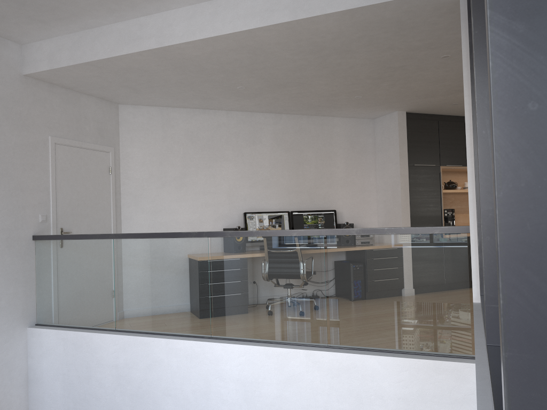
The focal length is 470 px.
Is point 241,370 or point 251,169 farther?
point 251,169

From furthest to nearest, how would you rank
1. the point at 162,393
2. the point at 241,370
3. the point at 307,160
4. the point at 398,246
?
the point at 307,160, the point at 162,393, the point at 241,370, the point at 398,246

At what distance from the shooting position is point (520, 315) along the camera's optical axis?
761 mm

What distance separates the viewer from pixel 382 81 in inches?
212

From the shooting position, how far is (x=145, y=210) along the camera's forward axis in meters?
6.08

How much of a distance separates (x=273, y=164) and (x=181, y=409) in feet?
12.2

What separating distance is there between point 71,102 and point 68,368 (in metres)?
2.82

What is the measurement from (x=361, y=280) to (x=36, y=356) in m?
3.28

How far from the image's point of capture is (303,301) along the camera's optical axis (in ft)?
12.0

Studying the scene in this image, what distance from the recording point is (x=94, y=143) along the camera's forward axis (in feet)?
18.3

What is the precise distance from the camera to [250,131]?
6.67m

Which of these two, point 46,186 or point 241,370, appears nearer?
point 241,370

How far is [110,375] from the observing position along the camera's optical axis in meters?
4.24

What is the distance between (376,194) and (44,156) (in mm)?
4740

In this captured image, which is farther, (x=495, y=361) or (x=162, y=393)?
(x=162, y=393)

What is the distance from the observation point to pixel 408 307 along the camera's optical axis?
3.36m

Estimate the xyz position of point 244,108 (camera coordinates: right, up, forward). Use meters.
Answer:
(-0.40, 1.32, 6.46)

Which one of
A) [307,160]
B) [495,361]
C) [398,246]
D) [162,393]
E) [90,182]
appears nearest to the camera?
[495,361]

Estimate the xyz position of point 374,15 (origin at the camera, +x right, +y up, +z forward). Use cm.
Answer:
(76, 143, 358)

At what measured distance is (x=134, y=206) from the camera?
6032 mm

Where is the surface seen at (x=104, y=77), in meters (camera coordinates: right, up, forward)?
(-1.74, 1.32, 4.87)

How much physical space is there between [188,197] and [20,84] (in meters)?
2.39

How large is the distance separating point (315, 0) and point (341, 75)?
5.17 feet
